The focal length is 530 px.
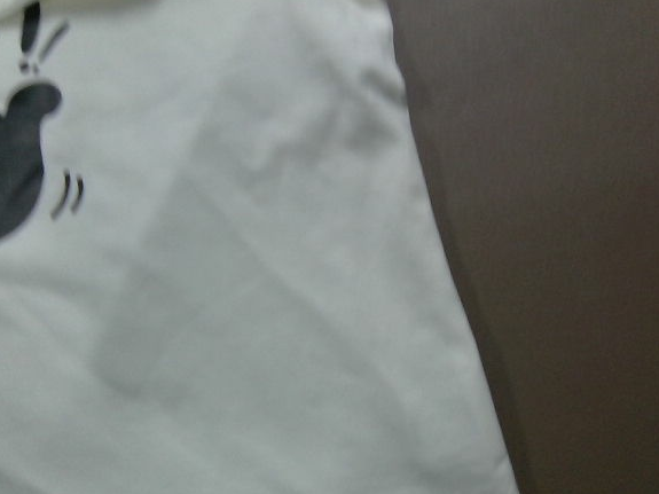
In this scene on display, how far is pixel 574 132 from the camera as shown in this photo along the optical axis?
0.206 m

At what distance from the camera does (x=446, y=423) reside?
0.665ft

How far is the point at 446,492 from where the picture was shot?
0.202 meters

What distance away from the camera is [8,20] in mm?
249

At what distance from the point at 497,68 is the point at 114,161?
0.167 meters

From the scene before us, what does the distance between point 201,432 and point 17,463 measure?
8.3 cm

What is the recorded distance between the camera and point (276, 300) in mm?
217

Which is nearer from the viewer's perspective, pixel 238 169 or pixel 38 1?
pixel 238 169

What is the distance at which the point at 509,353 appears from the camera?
0.666 ft

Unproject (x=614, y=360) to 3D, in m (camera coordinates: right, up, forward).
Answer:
(0.108, -0.043, 0.197)

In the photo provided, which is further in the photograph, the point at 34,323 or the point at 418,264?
the point at 34,323

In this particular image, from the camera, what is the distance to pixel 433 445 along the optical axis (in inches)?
8.01

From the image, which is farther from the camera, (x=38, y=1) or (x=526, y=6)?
(x=38, y=1)

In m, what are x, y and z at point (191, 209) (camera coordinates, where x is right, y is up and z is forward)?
(-0.058, 0.016, 0.226)

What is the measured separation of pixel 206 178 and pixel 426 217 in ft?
0.308

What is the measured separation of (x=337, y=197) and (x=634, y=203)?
0.377ft

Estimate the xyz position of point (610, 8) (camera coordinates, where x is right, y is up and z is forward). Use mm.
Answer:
(112, 95, 207)

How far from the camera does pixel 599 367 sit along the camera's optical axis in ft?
0.647

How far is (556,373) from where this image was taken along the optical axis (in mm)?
200

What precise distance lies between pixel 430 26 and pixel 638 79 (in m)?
0.085

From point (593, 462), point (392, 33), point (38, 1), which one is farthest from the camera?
point (38, 1)

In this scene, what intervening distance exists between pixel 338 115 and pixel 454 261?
76 millimetres

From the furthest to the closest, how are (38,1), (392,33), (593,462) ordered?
(38,1) → (392,33) → (593,462)
